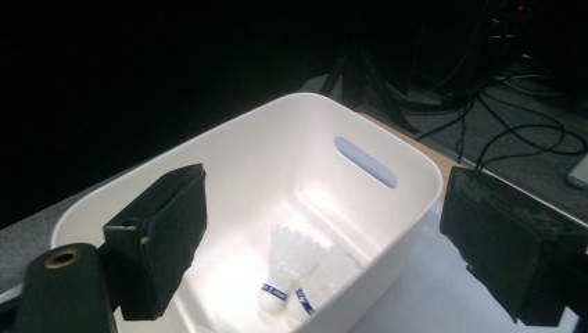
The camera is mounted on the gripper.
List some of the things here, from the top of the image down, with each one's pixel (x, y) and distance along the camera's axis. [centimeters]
- black cable: [444, 106]; 151.3 cm
- black cable: [459, 144]; 134.8 cm
- white plastic bin: [311, 163]; 36.8 cm
- white shuttlecock: [293, 254]; 34.5 cm
- white shuttlecock: [336, 267]; 32.8 cm

